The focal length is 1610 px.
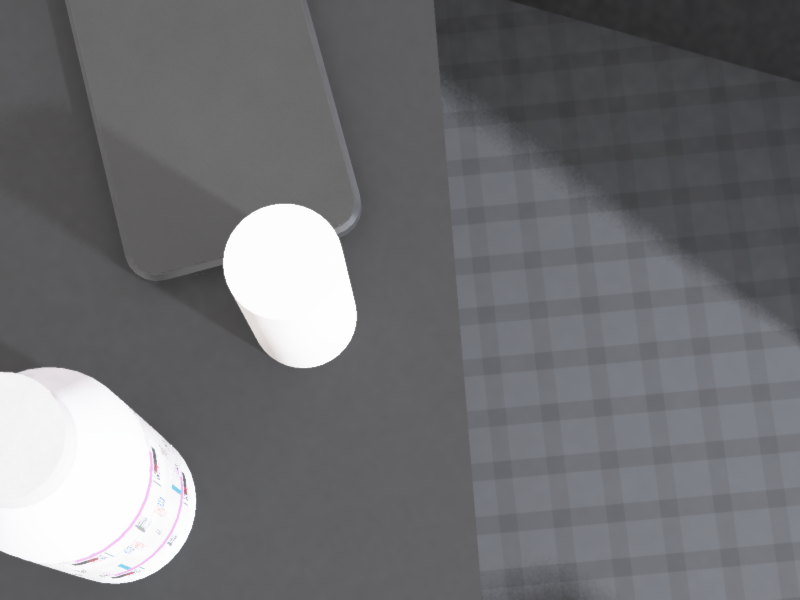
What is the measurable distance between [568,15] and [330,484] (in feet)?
1.10

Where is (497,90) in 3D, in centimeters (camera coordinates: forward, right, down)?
(75.3, 4.5, -9.8)

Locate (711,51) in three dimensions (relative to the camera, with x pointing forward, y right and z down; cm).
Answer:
(74.4, 14.4, -11.5)

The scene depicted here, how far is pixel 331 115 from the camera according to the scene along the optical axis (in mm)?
518

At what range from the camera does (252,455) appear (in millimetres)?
501

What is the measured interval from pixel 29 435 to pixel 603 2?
1.430ft

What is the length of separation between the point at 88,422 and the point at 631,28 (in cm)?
42.9

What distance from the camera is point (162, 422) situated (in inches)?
19.86

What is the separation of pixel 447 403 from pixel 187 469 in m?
0.08

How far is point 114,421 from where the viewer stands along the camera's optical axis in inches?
15.84

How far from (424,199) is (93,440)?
0.546 ft

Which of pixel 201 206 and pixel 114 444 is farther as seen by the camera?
pixel 201 206

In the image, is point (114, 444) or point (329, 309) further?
point (329, 309)

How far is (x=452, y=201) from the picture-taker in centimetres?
74.1

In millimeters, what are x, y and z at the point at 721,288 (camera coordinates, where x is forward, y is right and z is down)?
(727, 145, -5)

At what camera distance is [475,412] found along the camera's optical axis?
71.7 cm

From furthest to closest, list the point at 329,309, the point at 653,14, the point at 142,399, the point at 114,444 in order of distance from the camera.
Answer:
1. the point at 653,14
2. the point at 142,399
3. the point at 329,309
4. the point at 114,444

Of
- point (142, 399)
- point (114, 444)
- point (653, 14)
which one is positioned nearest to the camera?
point (114, 444)

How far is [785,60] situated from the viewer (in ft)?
2.39

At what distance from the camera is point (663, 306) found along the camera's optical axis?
72.6 cm

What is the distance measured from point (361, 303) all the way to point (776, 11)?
27.5 cm

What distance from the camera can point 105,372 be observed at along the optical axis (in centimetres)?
50.9

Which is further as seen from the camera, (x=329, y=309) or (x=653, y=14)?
(x=653, y=14)
